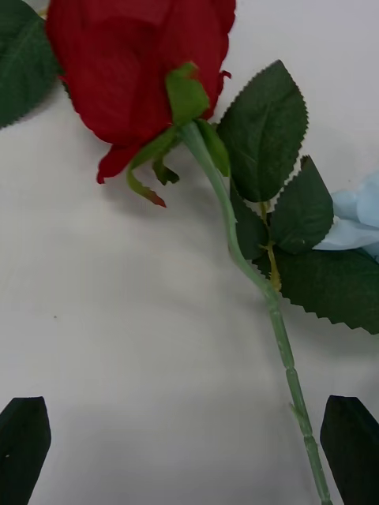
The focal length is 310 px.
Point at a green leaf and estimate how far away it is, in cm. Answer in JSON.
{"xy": [264, 132], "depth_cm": 14.5}
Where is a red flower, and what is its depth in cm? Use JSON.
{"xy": [116, 67], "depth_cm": 10.8}
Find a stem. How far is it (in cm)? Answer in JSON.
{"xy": [191, 136], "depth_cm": 13.2}
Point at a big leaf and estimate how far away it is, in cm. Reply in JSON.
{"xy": [350, 288], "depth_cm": 13.5}
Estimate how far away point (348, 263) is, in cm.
14.1
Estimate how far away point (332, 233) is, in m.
0.151
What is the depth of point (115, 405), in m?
0.152
